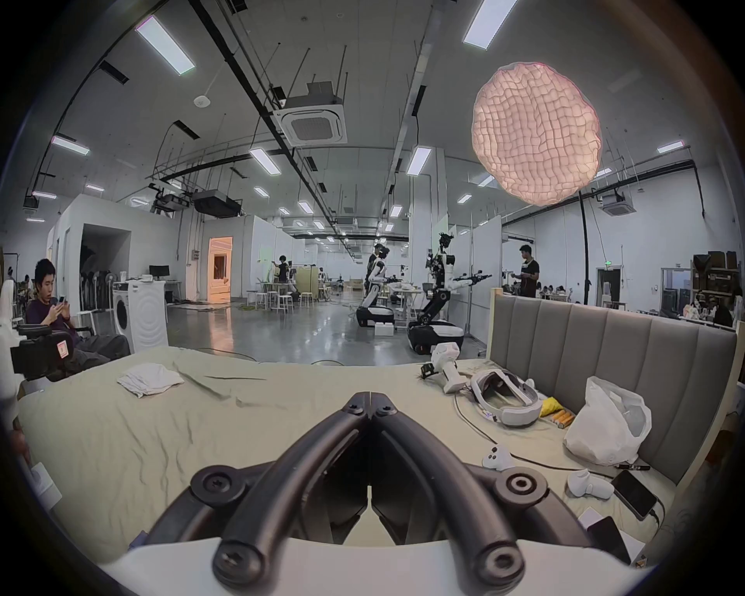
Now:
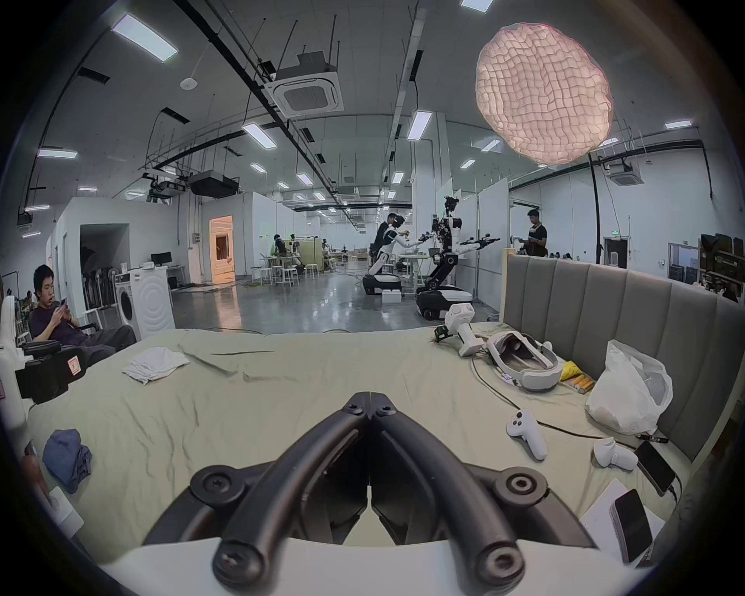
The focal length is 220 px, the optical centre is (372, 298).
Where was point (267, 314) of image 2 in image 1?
[260, 339]
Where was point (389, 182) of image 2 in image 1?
[388, 215]
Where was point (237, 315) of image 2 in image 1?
[229, 337]
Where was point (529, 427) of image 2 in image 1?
[503, 461]
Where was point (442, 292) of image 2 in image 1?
[434, 327]
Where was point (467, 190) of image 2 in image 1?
[463, 224]
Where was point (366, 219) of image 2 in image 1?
[363, 249]
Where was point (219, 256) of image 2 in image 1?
[216, 276]
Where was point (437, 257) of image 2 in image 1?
[429, 293]
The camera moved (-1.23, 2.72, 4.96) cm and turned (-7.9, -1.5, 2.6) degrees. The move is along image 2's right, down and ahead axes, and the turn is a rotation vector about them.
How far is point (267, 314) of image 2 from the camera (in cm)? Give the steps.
Match in image 1: (260, 339)
Lens distortion: too large to triangulate
Depth by eye ≈ 297.6 cm
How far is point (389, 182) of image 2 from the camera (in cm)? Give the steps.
Match in image 1: (388, 215)
Lens distortion: too large to triangulate
Depth by eye ≈ 664.8 cm
